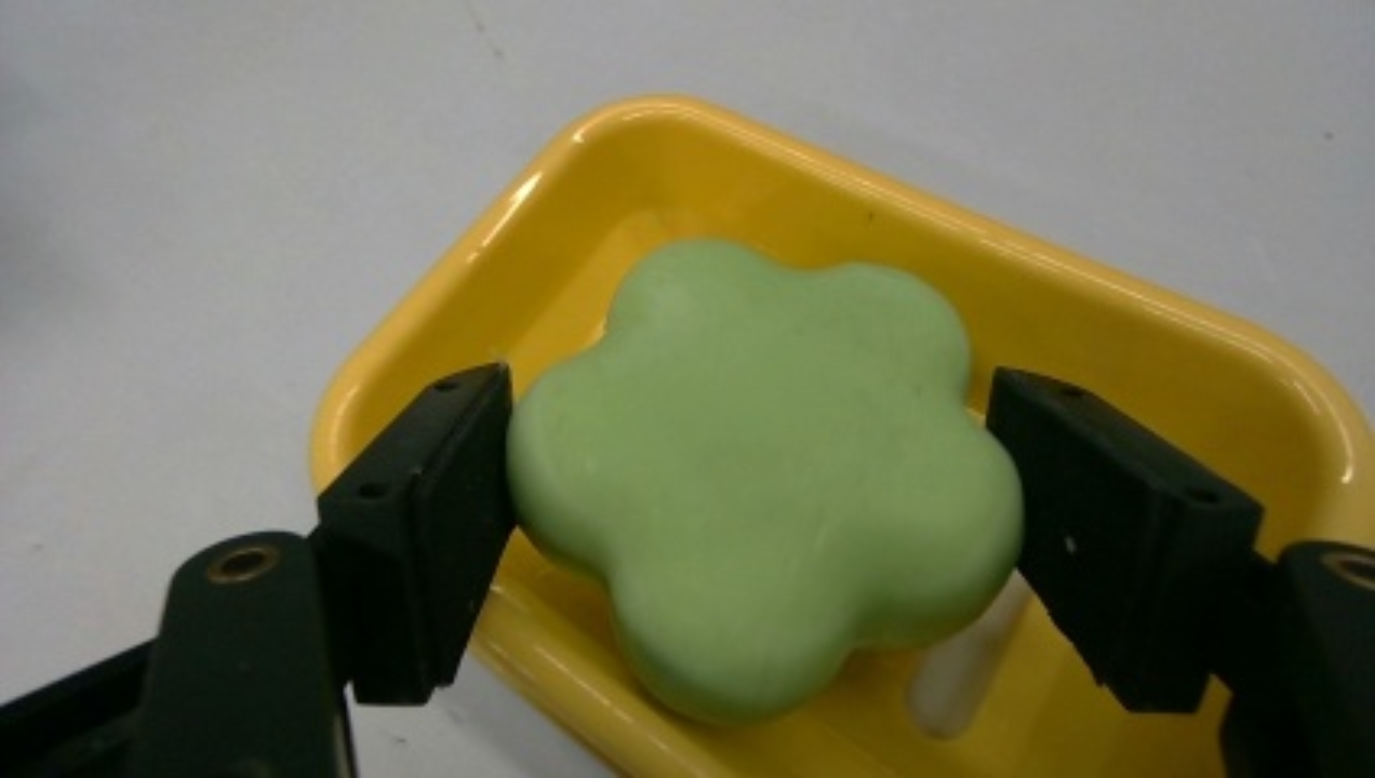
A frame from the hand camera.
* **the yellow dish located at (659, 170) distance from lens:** 13 centimetres
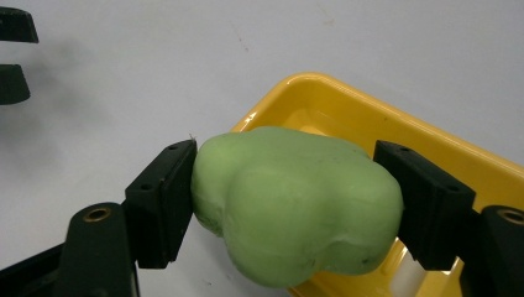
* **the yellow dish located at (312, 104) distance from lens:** 15 centimetres
